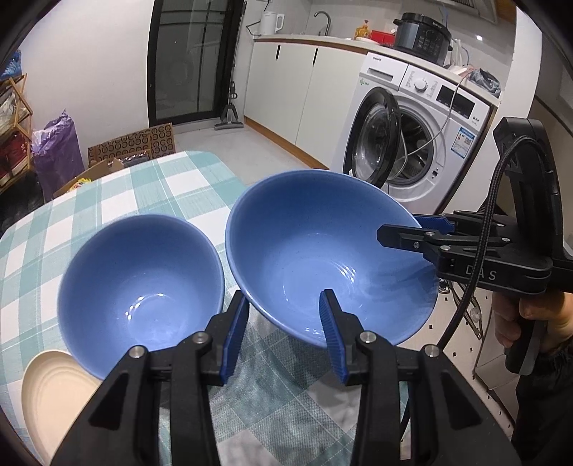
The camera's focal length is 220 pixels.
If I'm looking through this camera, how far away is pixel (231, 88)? It's about 153.2cm away.
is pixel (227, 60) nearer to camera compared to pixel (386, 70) no
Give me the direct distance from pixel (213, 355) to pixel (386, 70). Approximately 108.5cm.
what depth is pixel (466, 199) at The camera is 67.3cm from pixel (466, 199).
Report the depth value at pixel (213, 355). It's roughly 6.9cm from the lens.
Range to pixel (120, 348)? The camera is 15.0cm from pixel (120, 348).
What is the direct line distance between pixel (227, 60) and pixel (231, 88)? approx 27.3cm
